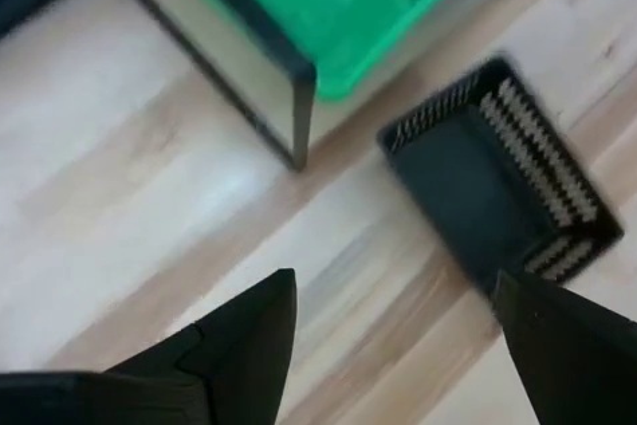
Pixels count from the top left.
**Question:** distance from the green basket seen at (345, 8) to the black basket seen at (482, 161)?
**Answer:** It's about 158 mm.

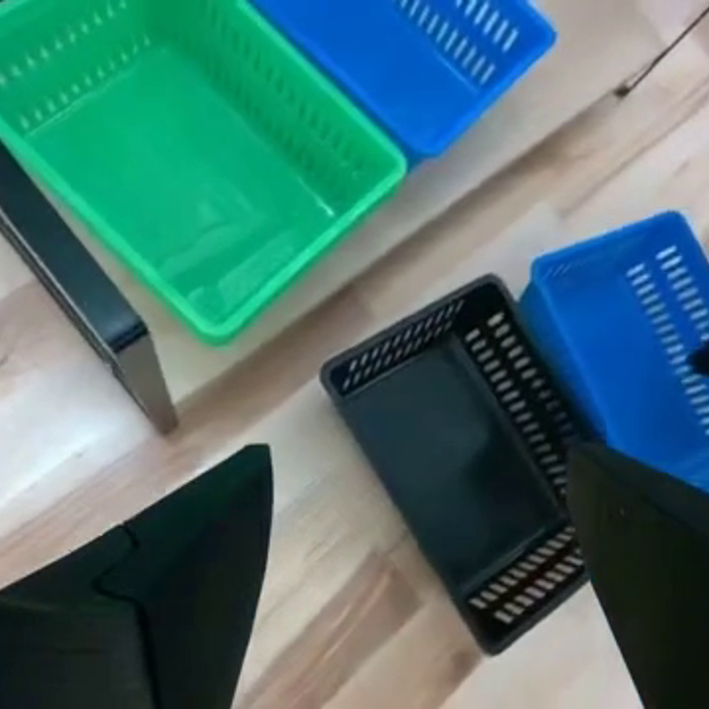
**Question:** distance from the black basket seen at (457, 410) to the green basket seen at (154, 101)?
**Answer:** It's about 231 mm.

